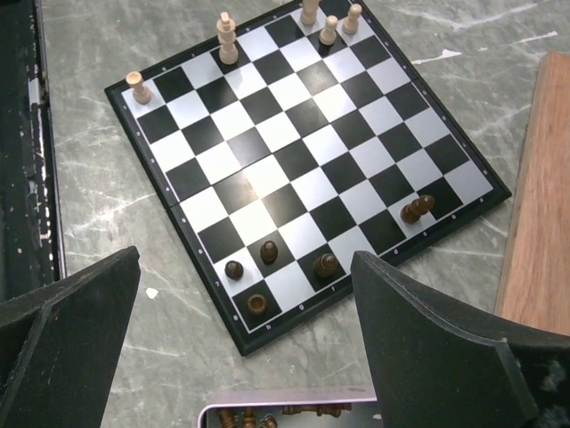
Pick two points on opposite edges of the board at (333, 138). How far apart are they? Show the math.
Actual span ≈ 27.6 cm
Edge pixels: (174, 222), (428, 89)
Span in the image = √((428 - 174)² + (222 - 89)²) = 287 px
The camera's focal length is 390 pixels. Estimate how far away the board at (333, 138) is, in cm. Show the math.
Distance from the camera = focal length × actual span / span in the image = 390 × 27.6 / 287 = 37.5 cm
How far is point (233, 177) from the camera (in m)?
0.352
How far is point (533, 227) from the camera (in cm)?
34.3
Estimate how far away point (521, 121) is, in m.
0.386
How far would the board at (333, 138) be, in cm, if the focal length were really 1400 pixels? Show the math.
Distance from the camera = focal length × actual span / span in the image = 1400 × 27.6 / 287 = 134.6 cm
